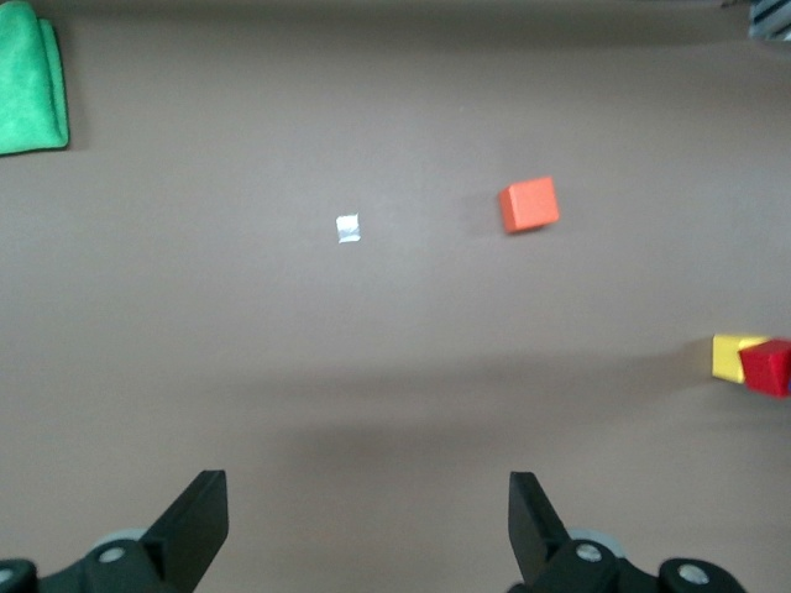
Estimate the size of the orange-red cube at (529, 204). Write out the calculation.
Real span ~ 6.0 cm
Endpoints: (502, 210), (555, 199)
Span in the image = sqrt((555 - 502)**2 + (210 - 199)**2) = 54 px
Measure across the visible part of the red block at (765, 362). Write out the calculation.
Real span ~ 5.5 cm
Endpoints: (765, 342), (765, 392)
Span in the image = 392 - 342 = 50 px
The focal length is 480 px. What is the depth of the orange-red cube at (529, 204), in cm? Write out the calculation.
Distance from the camera = focal length * real span / span in the image = 480 * 6.0 / 54 = 53.3 cm
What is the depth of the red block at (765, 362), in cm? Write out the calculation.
Distance from the camera = focal length * real span / span in the image = 480 * 5.5 / 50 = 52.8 cm
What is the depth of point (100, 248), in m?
0.561
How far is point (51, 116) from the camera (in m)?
0.539
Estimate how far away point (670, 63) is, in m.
0.580
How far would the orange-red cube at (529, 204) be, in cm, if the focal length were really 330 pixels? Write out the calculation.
Distance from the camera = focal length * real span / span in the image = 330 * 6.0 / 54 = 36.7 cm
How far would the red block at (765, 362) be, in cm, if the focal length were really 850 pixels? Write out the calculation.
Distance from the camera = focal length * real span / span in the image = 850 * 5.5 / 50 = 93.5 cm
